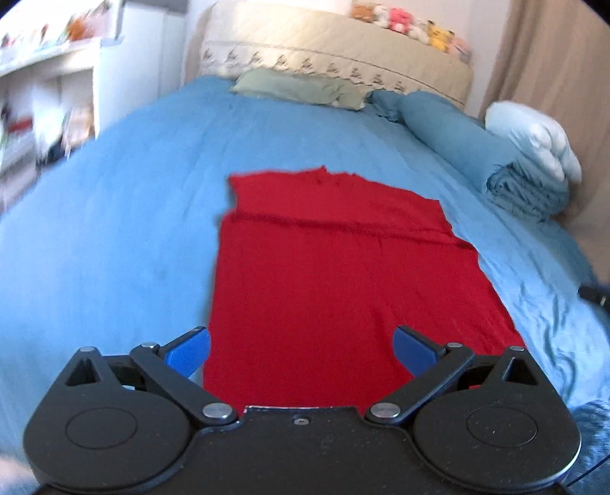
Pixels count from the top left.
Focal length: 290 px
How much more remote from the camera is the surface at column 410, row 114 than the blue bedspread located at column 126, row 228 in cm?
78.6 centimetres

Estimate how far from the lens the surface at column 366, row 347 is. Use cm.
29.1 centimetres

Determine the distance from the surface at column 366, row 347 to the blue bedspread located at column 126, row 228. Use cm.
35.6 centimetres

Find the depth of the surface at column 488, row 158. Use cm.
68.4 centimetres

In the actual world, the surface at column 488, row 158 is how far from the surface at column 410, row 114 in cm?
59.9 centimetres

